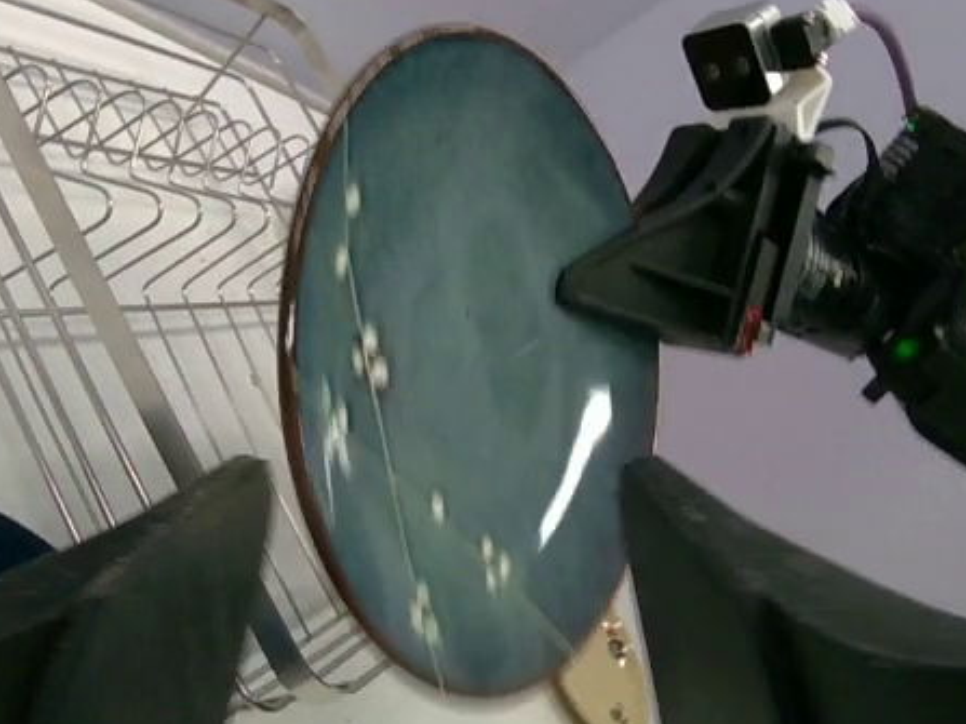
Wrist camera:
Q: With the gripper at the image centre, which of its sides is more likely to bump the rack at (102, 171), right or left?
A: Left
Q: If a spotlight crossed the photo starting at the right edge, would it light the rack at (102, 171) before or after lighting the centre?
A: After
